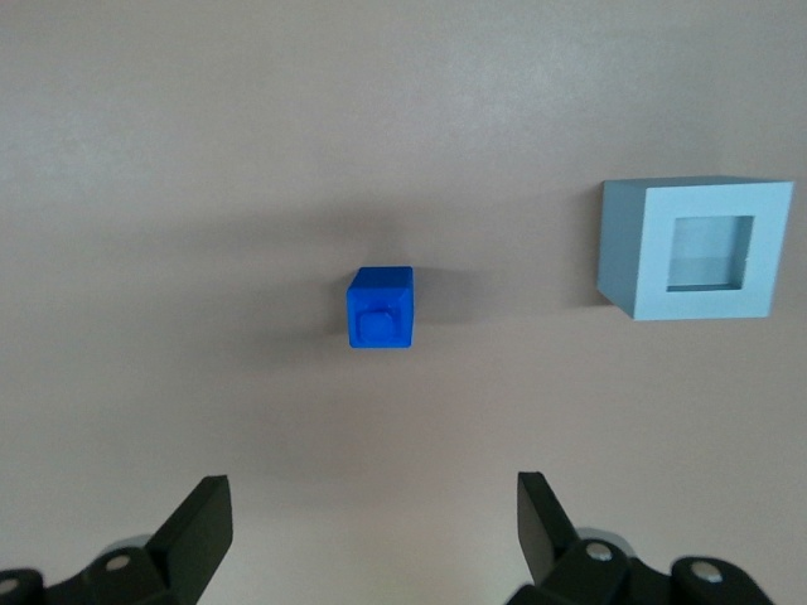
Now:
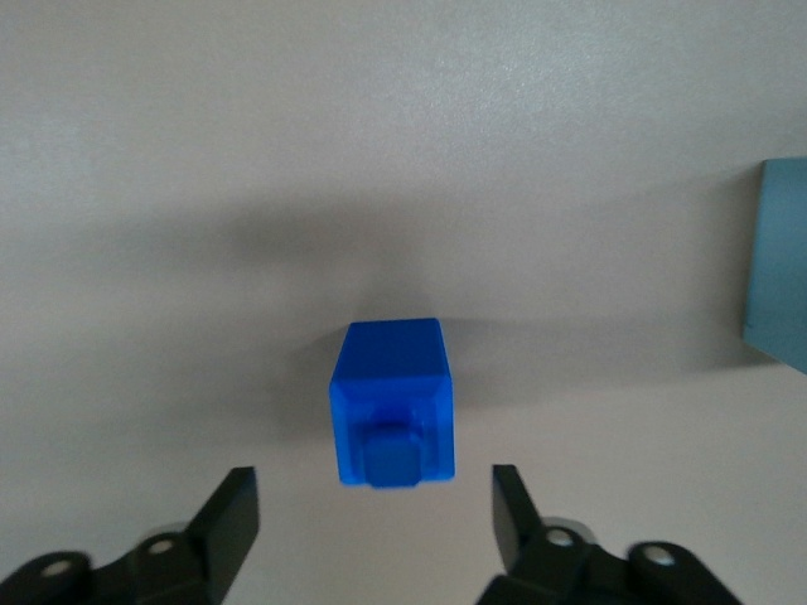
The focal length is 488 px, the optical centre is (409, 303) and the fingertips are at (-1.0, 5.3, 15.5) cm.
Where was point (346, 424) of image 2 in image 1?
[354, 311]
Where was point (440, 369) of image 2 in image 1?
[406, 285]
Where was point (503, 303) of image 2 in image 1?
[451, 259]
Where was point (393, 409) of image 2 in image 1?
[379, 304]
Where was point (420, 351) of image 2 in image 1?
[397, 279]
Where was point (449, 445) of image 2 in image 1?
[408, 326]
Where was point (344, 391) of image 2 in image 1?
[354, 294]
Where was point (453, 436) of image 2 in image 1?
[412, 325]
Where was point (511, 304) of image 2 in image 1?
[455, 260]
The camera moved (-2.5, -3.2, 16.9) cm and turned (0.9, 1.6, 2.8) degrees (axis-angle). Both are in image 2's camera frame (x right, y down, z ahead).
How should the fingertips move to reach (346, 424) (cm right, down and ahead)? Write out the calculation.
In image 1: (354, 311)
Lens distortion: small
Without the rotation = (354, 311) rotated by (-0.9, -1.6, -2.8) degrees = (341, 322)
Parallax in y = 322 - 424 = -102 px
Pixels from centre = 322 - 303 = 19 px
Depth = (focal length × move down - pixels from centre × move ahead) / parallax = (488 × (-3.2) - 19 × 16.9) / (-102) = (-1561.6 - 321.1) / (-102) = -1882.7 / (-102) = 18.5 cm
Right of the camera = (x - centre x) × depth / focal length = (346 - 409) × 18.5 / 488 = -2.4 cm
Down from the camera = (y - centre y) × depth / focal length = (424 - 303) × 18.5 / 488 = 4.6 cm
From the fingertips = (right, down, depth) - fingertips = (-2.4, 4.6, 18.5) - (-1.0, 5.3, 15.5) = (-1.4, -0.7, 3.0) cm
Would closing now pinch that exact spot? no
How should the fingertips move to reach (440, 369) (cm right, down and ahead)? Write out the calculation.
In image 1: (406, 285)
Lens distortion: small
Without the rotation = (406, 285) rotated by (-0.9, -1.6, -2.8) degrees = (392, 293)
Parallax in y = 293 - 369 = -76 px
Pixels from centre = 293 - 303 = -10 px
Depth = (focal length × move down - pixels from centre × move ahead) / parallax = (488 × (-3.2) - (-10) × 16.9) / (-76) = (-1561.6 - (-169)) / (-76) = -1392.6 / (-76) = 18.3 cm
Right of the camera = (x - centre x) × depth / focal length = (440 - 409) × 18.3 / 488 = 1.2 cm
Down from the camera = (y - centre y) × depth / focal length = (369 - 303) × 18.3 / 488 = 2.5 cm
From the fingertips = (right, down, depth) - fingertips = (1.2, 2.5, 18.3) - (-1.0, 5.3, 15.5) = (2.2, -2.8, 2.8) cm
Would closing now pinch that exact spot? no
